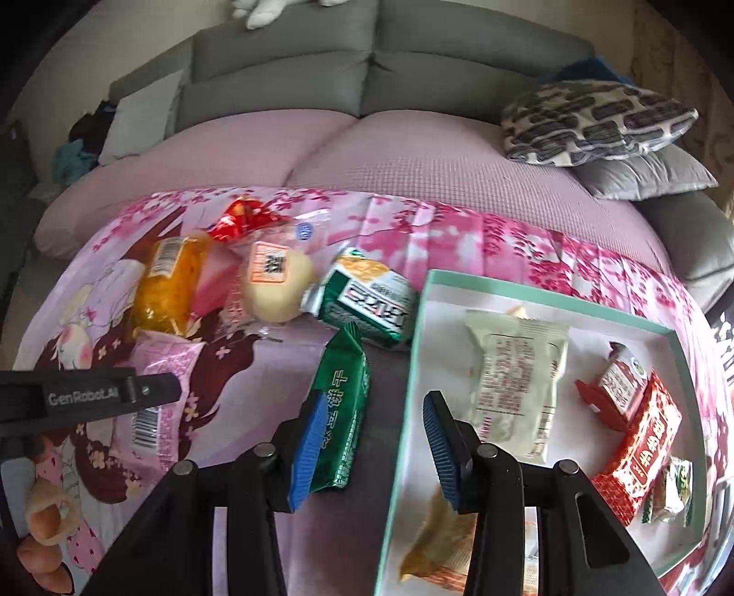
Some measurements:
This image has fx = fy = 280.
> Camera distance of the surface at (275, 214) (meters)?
0.20
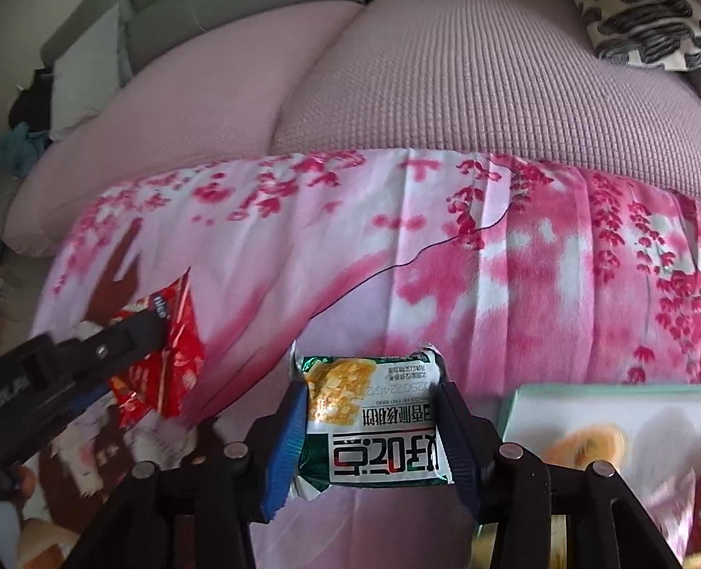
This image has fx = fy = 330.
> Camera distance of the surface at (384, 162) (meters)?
0.22
